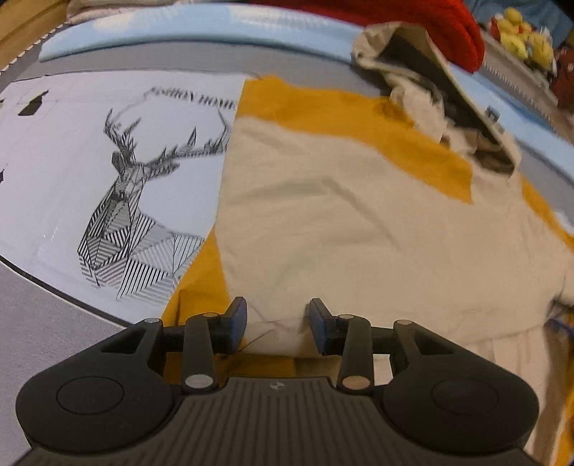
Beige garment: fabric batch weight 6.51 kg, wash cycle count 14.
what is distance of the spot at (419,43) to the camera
around 303 millimetres
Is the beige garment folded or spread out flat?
It looks folded into a rough rectangle.
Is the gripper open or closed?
Open
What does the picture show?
A beige and mustard garment lies on a grey and white fabric surface with a deer print, with black gripper fingers in front of it and other fabric items behind.
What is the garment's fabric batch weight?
6.51 kg
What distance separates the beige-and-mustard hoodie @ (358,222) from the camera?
around 206 millimetres
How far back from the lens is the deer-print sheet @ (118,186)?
around 217 millimetres
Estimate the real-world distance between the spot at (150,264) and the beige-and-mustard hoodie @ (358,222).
around 169 millimetres
